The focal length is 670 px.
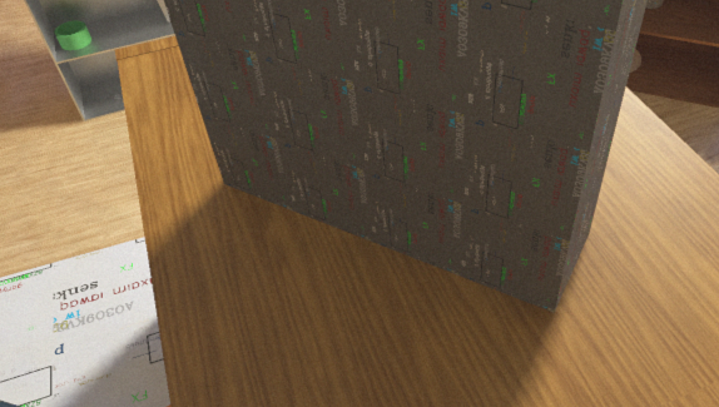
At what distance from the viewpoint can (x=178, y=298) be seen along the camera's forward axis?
34.9 cm

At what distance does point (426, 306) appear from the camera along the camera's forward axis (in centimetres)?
33.2

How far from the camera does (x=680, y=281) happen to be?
0.327 meters

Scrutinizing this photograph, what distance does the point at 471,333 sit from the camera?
0.318 meters

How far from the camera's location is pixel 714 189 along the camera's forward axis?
368mm

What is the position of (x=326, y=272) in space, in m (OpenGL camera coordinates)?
(-0.017, -0.036, -0.352)

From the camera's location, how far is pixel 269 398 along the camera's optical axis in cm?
30.5

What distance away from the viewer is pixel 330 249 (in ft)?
1.189

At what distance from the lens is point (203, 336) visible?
1.089 ft

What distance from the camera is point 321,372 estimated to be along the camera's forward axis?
312 mm

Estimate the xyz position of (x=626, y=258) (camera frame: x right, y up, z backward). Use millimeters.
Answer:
(140, -29, -340)

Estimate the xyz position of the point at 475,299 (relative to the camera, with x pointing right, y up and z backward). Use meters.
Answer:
(0.058, -0.048, -0.331)
